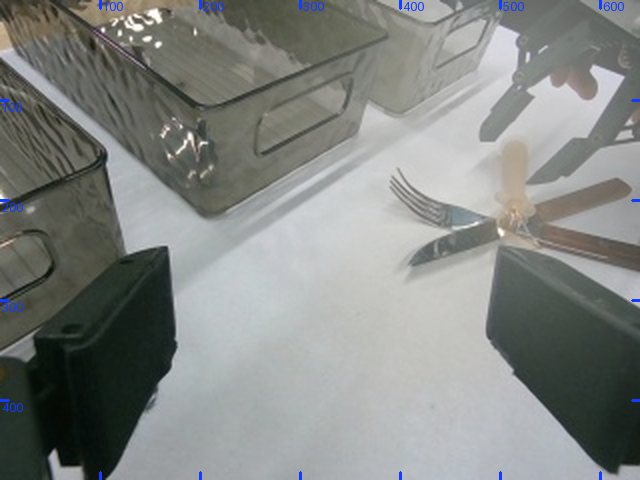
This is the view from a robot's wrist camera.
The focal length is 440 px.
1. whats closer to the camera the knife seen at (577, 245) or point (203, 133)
point (203, 133)
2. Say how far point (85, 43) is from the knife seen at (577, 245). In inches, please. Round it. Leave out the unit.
13
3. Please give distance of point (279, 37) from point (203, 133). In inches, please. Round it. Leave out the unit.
7
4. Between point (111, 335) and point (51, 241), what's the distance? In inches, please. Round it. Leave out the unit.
5
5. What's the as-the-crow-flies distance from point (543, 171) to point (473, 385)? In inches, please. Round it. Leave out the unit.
6
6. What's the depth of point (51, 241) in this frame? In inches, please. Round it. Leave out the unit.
7
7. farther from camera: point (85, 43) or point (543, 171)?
point (543, 171)
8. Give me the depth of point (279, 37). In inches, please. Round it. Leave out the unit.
14
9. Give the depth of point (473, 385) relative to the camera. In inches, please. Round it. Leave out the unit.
8
